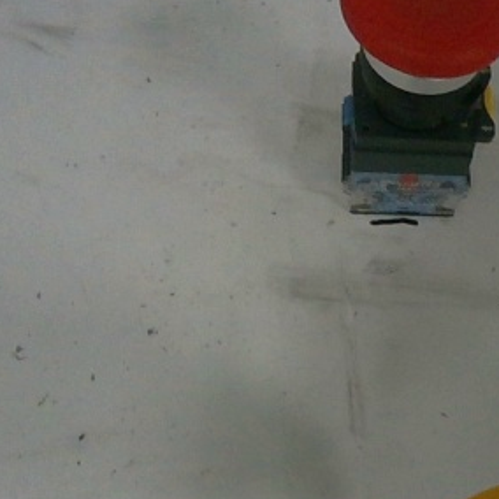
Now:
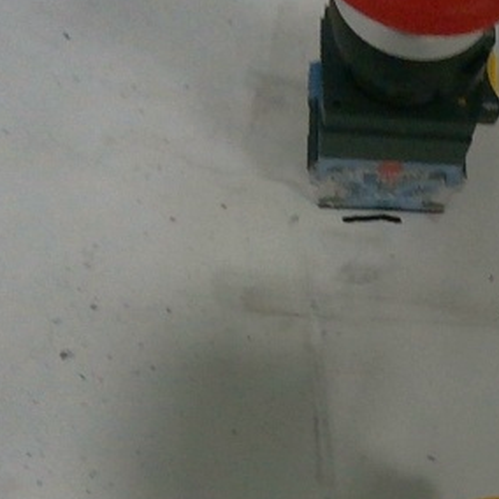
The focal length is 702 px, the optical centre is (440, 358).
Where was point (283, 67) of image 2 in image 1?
[321, 100]
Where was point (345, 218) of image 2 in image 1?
[372, 221]
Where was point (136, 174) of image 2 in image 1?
[204, 189]
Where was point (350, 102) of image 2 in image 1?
[376, 127]
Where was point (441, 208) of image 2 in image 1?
[451, 212]
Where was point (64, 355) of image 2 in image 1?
[150, 332]
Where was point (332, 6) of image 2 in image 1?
[361, 53]
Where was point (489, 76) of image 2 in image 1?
[485, 104]
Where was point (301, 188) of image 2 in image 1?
[336, 198]
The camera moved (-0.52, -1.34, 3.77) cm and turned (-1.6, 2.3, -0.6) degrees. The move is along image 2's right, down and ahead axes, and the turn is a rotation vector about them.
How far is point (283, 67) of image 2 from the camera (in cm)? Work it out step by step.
Same point in image 1: (321, 100)
Lens distortion: small
Without the rotation = (321, 100) rotated by (1.6, -2.3, 0.6) degrees = (293, 74)
Parallax in x = 293 − 283 = 10 px
Pixels from centre = 293 − 440 = -147 px
Depth = (focal length × move right − pixels from centre × move ahead) ÷ parallax = (702 × (-0.52) − (-147) × 3.77) ÷ 10 = (-365.04 − (-554.19)) ÷ 10 = 189.15 ÷ 10 = 18.9 cm
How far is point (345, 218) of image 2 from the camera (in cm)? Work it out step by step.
Same point in image 1: (372, 221)
Lens distortion: small
Without the rotation = (372, 221) rotated by (1.6, -2.3, 0.6) degrees = (345, 199)
Parallax in y = 199 − 218 = -19 px
Pixels from centre = 199 − 358 = -159 px
Depth = (focal length × move down − pixels from centre × move ahead) ÷ parallax = (702 × (-1.34) − (-159) × 3.77) ÷ (-19) = (-940.68 − (-599.43)) ÷ (-19) = -341.25 ÷ (-19) = 18.0 cm
